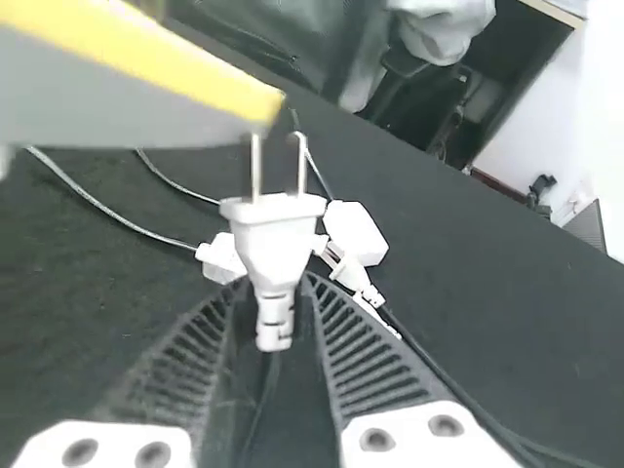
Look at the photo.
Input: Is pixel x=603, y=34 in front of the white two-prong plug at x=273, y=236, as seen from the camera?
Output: No
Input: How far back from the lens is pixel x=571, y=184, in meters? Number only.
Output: 1.541
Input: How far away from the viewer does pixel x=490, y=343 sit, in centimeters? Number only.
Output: 30.1
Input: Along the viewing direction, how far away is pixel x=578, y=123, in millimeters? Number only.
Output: 1464
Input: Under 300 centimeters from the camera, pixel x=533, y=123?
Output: Yes
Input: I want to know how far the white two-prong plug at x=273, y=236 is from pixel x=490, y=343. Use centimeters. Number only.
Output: 24.2
